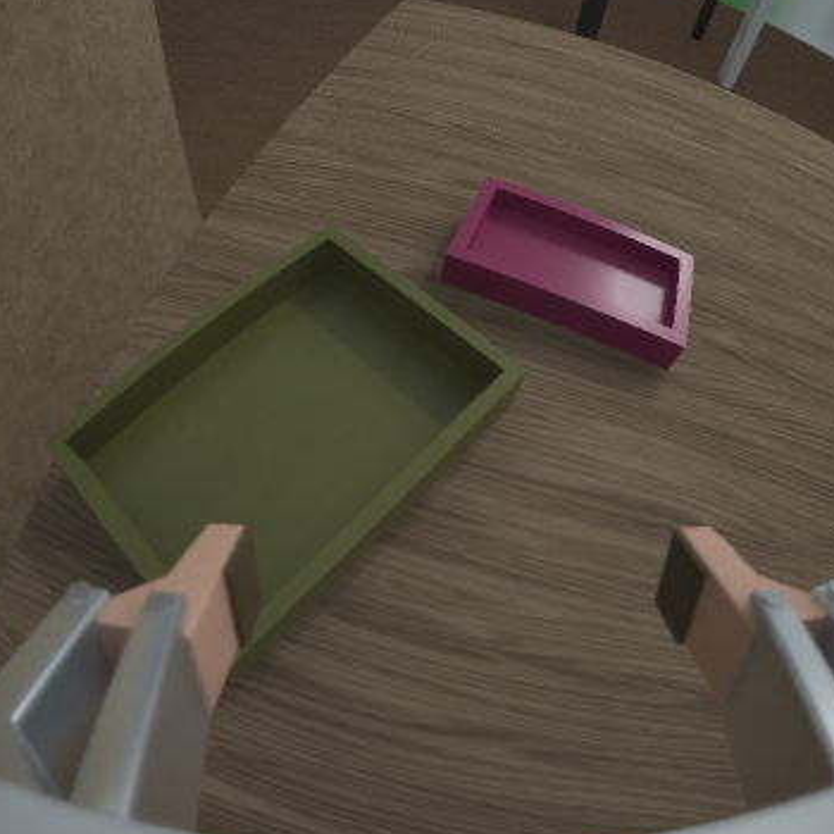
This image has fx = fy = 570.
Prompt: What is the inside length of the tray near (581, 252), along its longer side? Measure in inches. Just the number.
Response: 4.1

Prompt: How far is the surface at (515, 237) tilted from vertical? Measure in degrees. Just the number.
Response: 90

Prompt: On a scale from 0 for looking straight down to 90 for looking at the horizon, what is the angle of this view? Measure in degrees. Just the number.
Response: 28

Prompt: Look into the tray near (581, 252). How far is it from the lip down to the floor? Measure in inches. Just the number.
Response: 0.5

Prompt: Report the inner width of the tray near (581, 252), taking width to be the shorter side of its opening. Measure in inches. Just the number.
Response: 2.0

